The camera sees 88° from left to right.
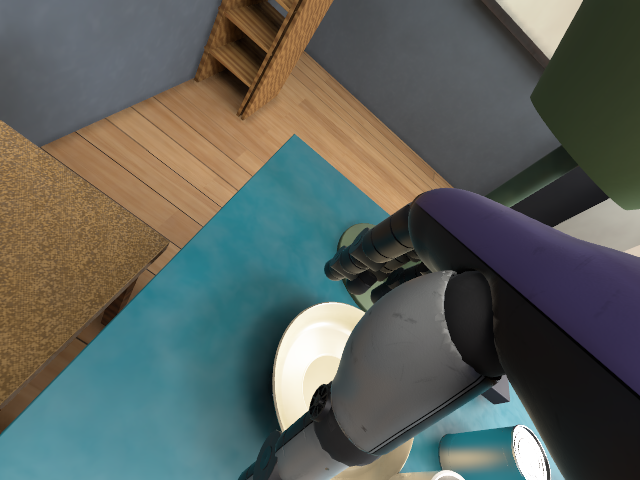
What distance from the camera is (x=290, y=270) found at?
1.550ft

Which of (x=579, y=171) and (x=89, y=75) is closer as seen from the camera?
(x=89, y=75)

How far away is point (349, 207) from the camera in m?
0.628

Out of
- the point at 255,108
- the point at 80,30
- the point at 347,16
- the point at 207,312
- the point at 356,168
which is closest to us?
the point at 207,312

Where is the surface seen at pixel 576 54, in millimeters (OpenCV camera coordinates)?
(226, -163, 294)

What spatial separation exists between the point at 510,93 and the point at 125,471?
2924 mm

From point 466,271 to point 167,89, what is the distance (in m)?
1.830

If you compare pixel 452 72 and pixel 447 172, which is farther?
pixel 447 172

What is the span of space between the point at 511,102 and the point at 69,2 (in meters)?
2.628

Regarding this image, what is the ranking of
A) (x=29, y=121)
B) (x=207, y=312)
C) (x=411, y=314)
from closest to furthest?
(x=411, y=314)
(x=207, y=312)
(x=29, y=121)

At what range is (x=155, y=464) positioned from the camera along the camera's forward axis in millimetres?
284

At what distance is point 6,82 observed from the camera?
869mm

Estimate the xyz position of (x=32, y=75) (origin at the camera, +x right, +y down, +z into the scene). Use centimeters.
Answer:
(-79.3, -45.4, 92.1)

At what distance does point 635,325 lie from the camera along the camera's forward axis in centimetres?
7.5

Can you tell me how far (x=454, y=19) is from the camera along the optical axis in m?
2.262

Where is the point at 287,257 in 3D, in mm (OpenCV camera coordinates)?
(-47, 25, 481)

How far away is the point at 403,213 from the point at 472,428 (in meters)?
0.462

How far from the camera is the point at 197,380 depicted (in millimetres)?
335

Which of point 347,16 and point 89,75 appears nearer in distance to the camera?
point 89,75

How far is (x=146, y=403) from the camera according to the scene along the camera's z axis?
302 millimetres

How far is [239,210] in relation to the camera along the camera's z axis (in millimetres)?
476

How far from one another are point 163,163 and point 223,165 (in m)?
0.270

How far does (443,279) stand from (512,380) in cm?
4.0
